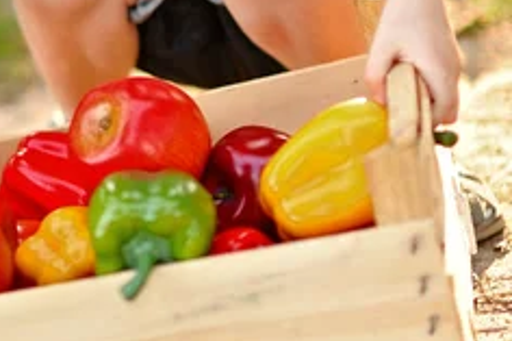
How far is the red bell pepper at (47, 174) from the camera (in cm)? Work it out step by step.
Opposite edges: (0, 183), (94, 183)
Actual size ≈ 13.2 cm
Apparent size = 94 − 0 = 94 px
Focal length ≈ 1710 px
Depth = focal length × actual size ÷ apparent size = 1710 × 13.2 ÷ 94 = 240.1 cm
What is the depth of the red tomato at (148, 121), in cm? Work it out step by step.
Opposite edges: (69, 128), (209, 128)
Actual size ≈ 18.5 cm
Apparent size = 209 − 69 = 140 px
Depth = focal length × actual size ÷ apparent size = 1710 × 18.5 ÷ 140 = 226.0 cm
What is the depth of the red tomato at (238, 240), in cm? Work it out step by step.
Opposite edges: (210, 250), (273, 240)
Actual size ≈ 7.8 cm
Apparent size = √((273 − 210)² + (250 − 240)²) = 64 px
Depth = focal length × actual size ÷ apparent size = 1710 × 7.8 ÷ 64 = 208.4 cm
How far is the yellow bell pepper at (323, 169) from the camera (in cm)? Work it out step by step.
Opposite edges: (327, 108), (327, 236)
Actual size ≈ 15.5 cm
Apparent size = 236 − 108 = 128 px
Depth = focal length × actual size ÷ apparent size = 1710 × 15.5 ÷ 128 = 207.1 cm
